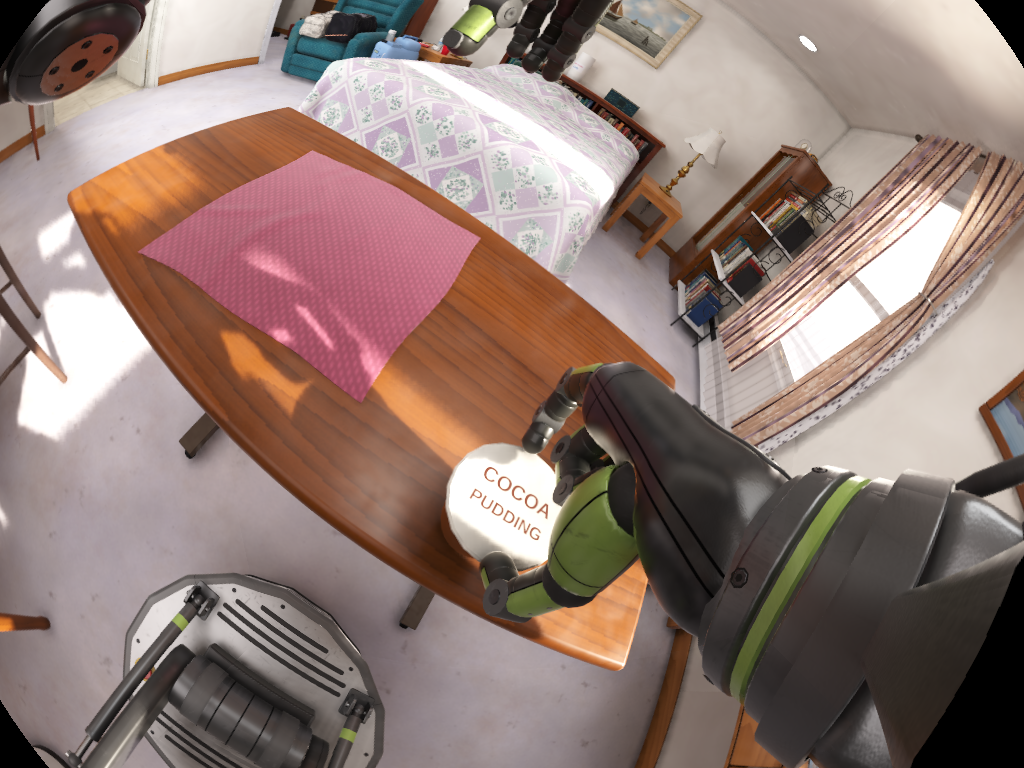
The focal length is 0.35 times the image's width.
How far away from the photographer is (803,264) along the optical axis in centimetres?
154.6

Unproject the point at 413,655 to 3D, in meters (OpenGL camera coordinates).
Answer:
(-0.246, -0.678, -0.706)

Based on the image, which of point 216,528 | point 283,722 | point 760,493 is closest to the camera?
point 760,493

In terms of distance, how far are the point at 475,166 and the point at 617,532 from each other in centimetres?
136.6

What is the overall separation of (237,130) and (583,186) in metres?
1.166

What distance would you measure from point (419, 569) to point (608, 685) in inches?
45.63

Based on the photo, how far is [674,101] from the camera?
2277mm

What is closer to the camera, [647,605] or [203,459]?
[203,459]

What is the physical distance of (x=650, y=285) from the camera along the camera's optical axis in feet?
8.371

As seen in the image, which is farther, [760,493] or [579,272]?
[579,272]

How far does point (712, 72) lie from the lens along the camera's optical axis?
6.377 ft

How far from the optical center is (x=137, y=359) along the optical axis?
0.657m

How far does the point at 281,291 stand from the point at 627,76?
3549 mm

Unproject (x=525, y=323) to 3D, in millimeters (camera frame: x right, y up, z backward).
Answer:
(14, 61, -365)

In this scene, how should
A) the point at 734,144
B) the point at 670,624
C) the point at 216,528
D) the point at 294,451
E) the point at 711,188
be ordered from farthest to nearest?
the point at 711,188 → the point at 734,144 → the point at 670,624 → the point at 216,528 → the point at 294,451

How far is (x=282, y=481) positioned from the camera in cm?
18.5

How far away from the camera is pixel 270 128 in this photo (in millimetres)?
336

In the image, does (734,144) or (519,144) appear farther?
(734,144)

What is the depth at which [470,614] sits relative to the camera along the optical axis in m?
0.836

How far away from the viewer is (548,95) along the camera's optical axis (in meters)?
2.005

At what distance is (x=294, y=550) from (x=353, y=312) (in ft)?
2.474

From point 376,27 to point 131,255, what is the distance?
3.499 metres

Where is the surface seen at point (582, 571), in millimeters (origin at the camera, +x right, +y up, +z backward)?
(21, -57, -99)
